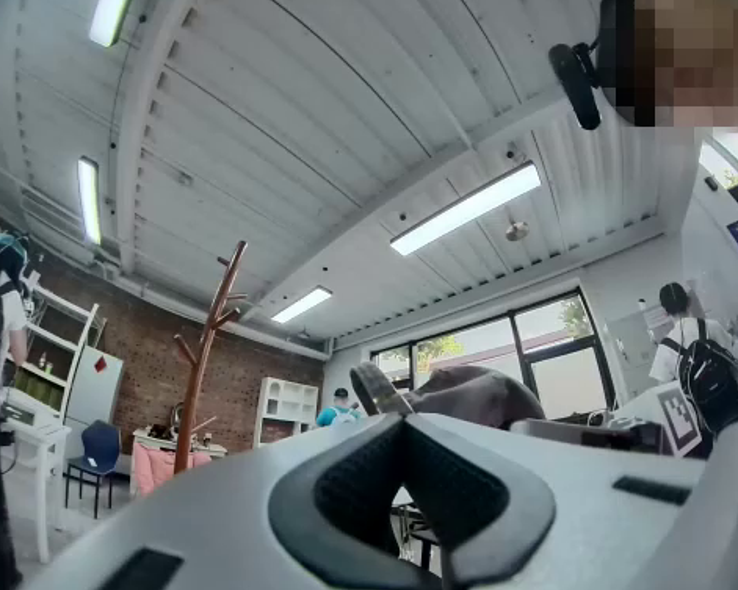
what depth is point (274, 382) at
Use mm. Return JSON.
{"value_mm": 3590}
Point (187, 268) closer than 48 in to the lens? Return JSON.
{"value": false}
